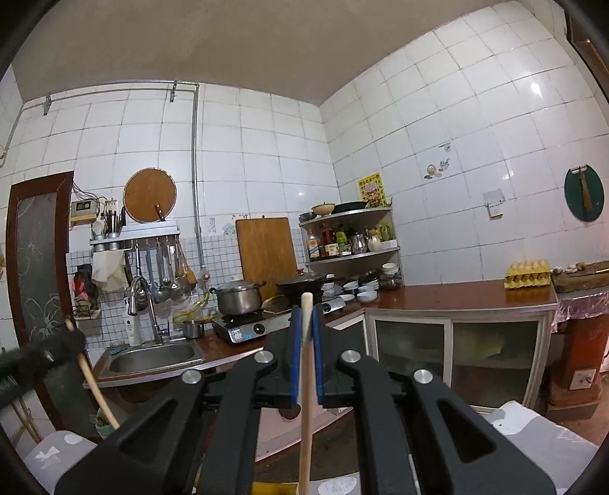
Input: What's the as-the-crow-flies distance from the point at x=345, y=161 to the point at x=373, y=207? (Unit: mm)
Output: roughly 615 mm
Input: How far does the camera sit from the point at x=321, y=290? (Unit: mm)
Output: Roughly 1445 mm from the viewpoint.
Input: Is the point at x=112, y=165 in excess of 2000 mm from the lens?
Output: Nope
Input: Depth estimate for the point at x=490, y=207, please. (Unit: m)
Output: The depth is 1.15 m.
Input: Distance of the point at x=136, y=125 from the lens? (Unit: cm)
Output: Approximately 119 cm.
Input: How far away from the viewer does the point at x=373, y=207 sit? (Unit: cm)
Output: About 180 cm.
